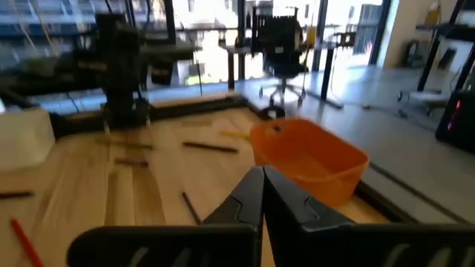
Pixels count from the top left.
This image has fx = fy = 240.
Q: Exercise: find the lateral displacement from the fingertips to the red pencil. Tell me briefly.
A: 299 mm to the left.
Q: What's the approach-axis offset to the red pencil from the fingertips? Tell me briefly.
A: About 150 mm.
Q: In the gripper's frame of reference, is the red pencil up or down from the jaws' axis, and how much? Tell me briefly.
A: Estimate: 203 mm down.
